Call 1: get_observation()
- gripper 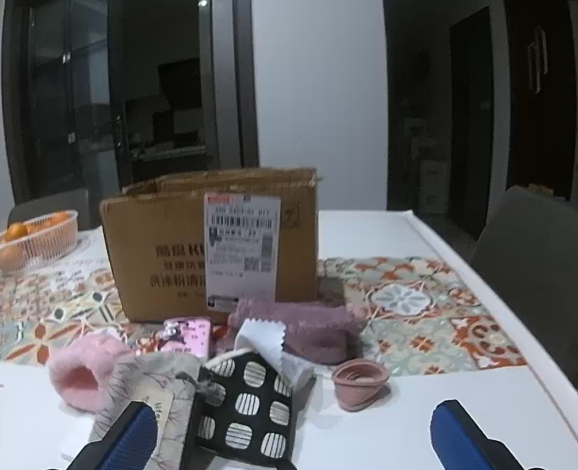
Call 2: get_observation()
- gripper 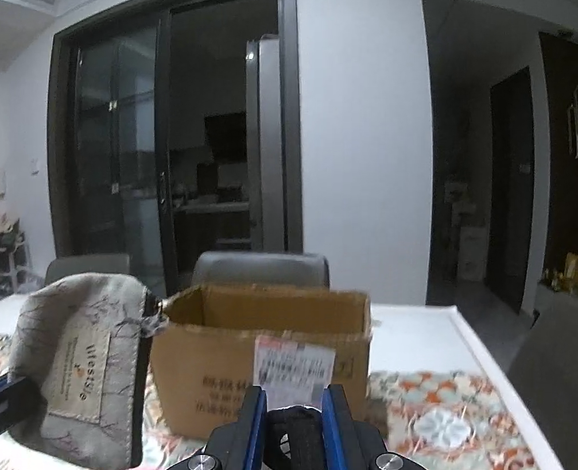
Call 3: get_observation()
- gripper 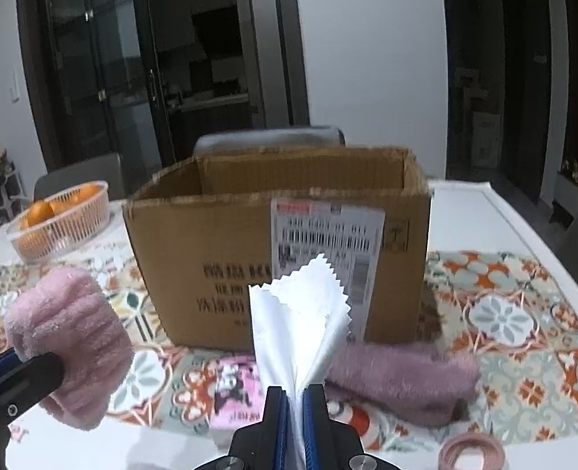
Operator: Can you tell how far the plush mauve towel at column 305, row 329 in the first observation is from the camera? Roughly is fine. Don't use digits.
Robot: one foot
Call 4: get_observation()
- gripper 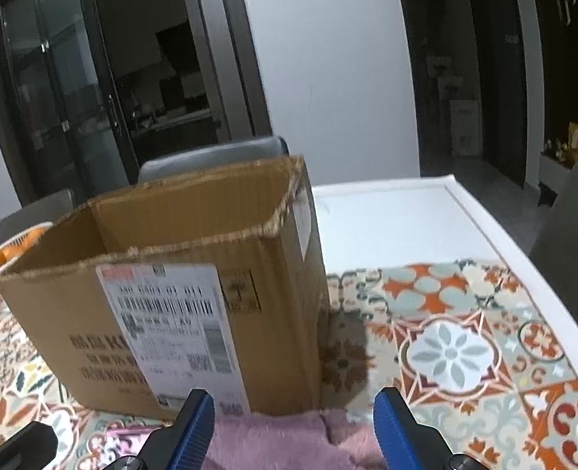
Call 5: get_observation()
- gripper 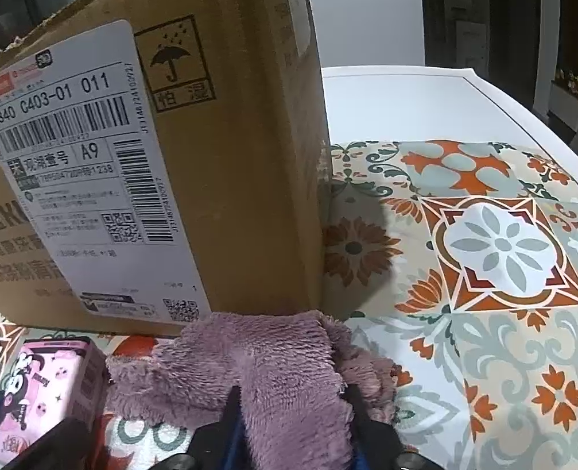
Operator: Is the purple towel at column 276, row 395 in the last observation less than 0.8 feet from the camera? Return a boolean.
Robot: true
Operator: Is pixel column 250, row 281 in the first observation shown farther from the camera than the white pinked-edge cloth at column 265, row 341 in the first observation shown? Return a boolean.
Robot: true
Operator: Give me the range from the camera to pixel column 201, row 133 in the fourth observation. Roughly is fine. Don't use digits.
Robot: eleven feet
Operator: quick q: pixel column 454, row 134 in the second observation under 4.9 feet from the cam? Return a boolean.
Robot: false
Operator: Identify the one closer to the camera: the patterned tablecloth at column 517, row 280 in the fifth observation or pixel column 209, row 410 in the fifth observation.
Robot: pixel column 209, row 410 in the fifth observation
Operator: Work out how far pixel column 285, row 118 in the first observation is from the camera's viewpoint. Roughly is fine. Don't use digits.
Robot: five feet
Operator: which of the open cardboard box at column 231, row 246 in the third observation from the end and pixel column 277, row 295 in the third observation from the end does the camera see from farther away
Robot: the open cardboard box at column 231, row 246 in the third observation from the end
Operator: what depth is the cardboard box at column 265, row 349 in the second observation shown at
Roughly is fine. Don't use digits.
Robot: one foot
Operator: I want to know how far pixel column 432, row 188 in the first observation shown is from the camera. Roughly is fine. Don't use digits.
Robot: eleven feet
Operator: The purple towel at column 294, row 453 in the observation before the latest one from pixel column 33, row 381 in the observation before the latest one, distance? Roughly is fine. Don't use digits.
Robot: one foot
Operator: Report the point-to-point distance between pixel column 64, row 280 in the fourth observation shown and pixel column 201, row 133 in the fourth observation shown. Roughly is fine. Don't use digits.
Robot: eleven feet
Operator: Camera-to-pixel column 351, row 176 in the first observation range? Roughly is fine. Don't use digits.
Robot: five feet
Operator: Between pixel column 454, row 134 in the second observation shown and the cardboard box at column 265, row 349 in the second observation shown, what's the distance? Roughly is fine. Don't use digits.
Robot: thirteen feet
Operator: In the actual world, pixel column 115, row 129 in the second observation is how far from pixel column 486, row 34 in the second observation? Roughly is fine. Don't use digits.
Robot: ten feet
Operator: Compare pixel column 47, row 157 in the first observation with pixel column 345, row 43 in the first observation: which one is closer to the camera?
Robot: pixel column 345, row 43 in the first observation
